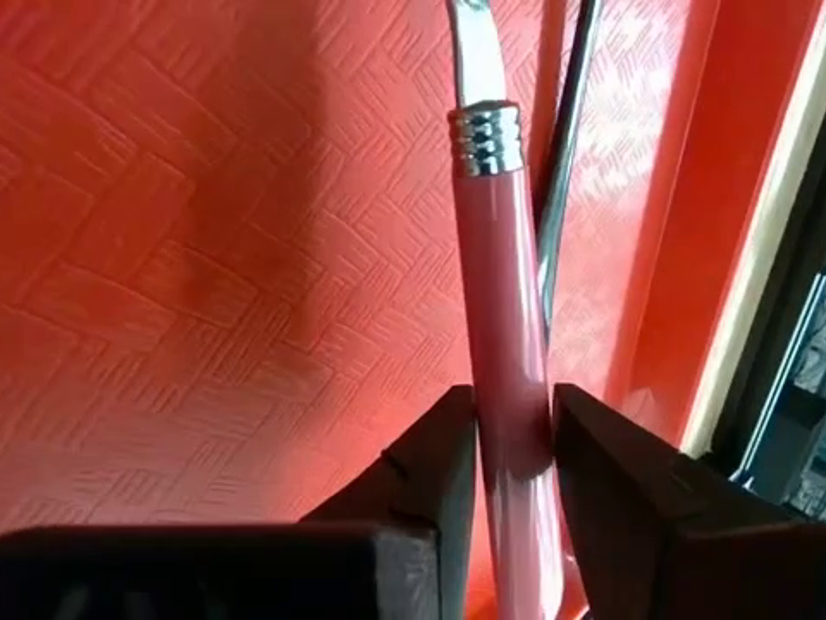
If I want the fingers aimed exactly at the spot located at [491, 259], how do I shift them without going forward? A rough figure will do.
7 mm to the left and 33 mm up.
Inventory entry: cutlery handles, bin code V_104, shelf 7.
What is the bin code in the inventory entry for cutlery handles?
The bin code is V_104.
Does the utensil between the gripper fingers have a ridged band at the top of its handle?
Yes, there is a ridged band at the top of the handle.
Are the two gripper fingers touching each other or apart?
apart, with a gap
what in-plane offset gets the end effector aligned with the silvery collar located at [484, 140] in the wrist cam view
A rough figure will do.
Slide 8 mm to the left and 51 mm up.
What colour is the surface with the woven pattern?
The woven-patterned surface is red.
